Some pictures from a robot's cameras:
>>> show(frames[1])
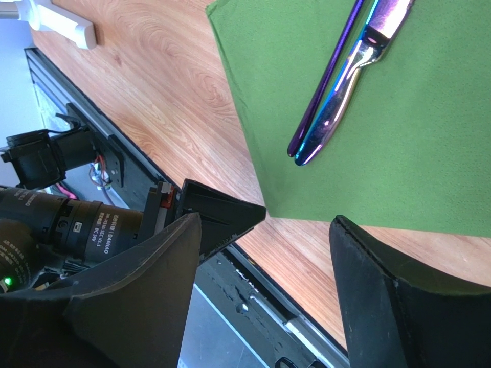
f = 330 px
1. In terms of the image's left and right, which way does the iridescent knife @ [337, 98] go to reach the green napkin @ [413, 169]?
right
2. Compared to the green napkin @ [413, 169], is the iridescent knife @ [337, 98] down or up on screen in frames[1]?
up
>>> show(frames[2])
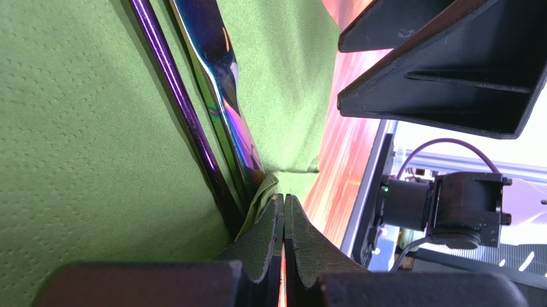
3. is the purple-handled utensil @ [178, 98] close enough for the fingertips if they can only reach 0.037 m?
nope
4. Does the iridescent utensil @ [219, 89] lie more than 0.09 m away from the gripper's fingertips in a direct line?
nope
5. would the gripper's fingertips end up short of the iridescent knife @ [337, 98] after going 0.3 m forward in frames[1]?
nope
